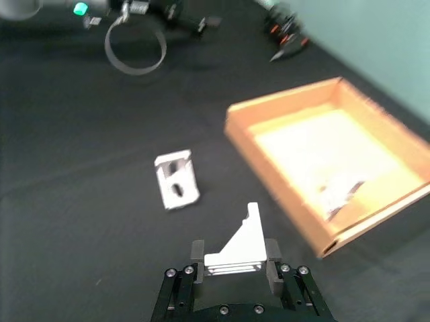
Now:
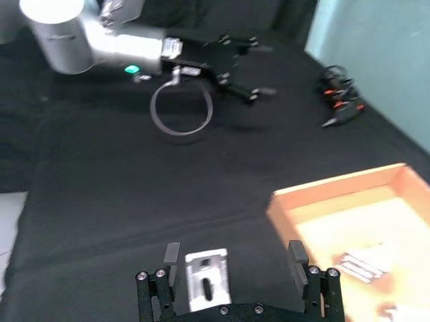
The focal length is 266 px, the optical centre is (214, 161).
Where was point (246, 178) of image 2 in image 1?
[204, 106]
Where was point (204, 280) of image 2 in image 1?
[174, 185]
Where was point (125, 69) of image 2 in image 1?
[74, 10]
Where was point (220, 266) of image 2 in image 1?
[186, 169]
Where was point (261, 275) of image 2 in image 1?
[224, 177]
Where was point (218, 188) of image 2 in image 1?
[179, 116]
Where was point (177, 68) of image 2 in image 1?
[125, 4]
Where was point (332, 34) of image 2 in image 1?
out of view
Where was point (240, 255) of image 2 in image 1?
[204, 165]
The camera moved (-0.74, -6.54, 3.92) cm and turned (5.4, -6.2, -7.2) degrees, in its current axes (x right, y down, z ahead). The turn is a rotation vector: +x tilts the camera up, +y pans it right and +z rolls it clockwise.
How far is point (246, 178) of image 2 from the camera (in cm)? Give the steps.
Same point in image 1: (204, 106)
Lens distortion: small
With the camera's turn undone = (204, 106) rotated by (-5.4, 6.2, 7.2) degrees = (238, 133)
Disparity in y = 133 - 178 = -45 px
Pixels from centre = 133 - 161 = -28 px
Depth = (focal length × move down - pixels from centre × move ahead) / disparity = (266 × (-6.54) - (-28) × 3.92) / (-45) = (-1739.64 - (-109.76)) / (-45) = -1629.88 / (-45) = 36.2 cm
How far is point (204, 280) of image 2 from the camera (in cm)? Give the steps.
Same point in image 1: (174, 185)
Lens distortion: small
With the camera's turn undone = (174, 185) rotated by (-5.4, 6.2, 7.2) degrees = (198, 207)
Disparity in y = 207 - 280 = -73 px
Pixels from centre = 207 - 161 = 46 px
Depth = (focal length × move down - pixels from centre × move ahead) / disparity = (266 × (-6.54) - 46 × 3.92) / (-73) = (-1739.64 - 180.32) / (-73) = -1919.96 / (-73) = 26.3 cm
